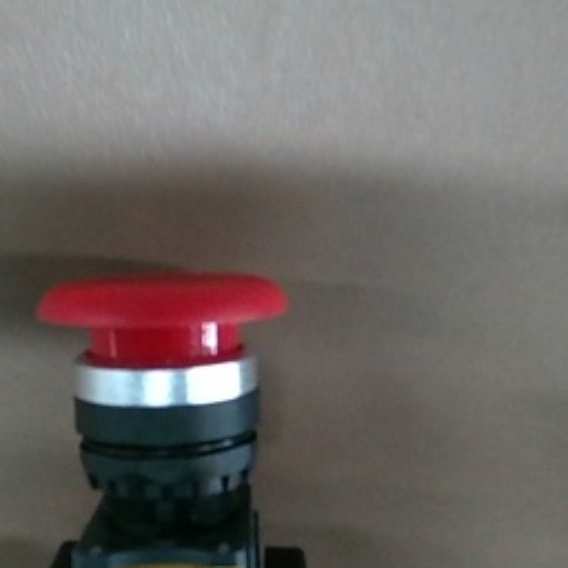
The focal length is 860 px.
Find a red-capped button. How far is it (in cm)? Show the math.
Position in the image: (165, 318)
Opposite edges: (66, 326), (278, 314)
Apparent span = √((278 - 66)² + (326 - 314)²) = 212 px
Physical span ≈ 3.3 cm
Distance from the camera = focal length · physical span / apparent span = 860 · 3.3 / 212 = 13.4 cm
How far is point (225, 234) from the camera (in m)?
0.153
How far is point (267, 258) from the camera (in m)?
0.155
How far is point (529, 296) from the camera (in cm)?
15.7
